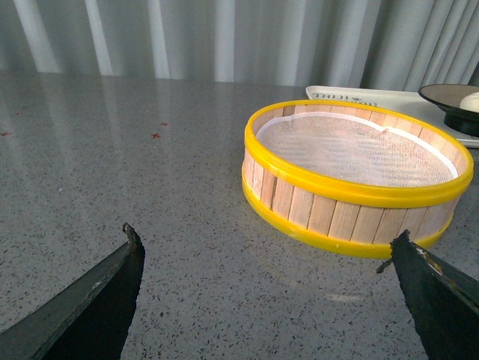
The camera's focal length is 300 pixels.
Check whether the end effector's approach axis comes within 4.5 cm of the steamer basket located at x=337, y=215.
no
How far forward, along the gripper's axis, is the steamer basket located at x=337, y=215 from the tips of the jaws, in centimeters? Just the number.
11.5
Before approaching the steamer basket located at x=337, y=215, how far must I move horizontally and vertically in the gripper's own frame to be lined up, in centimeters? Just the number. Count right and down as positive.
6.9, 7.0
